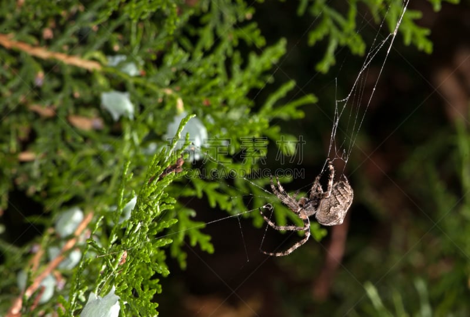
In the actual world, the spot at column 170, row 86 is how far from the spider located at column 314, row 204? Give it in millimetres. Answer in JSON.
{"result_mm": 51}

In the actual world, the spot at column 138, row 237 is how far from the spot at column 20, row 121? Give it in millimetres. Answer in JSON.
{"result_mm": 75}

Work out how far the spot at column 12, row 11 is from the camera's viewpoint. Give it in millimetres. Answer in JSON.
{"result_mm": 198}

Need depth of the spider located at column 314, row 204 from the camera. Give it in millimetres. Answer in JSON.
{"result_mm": 187}

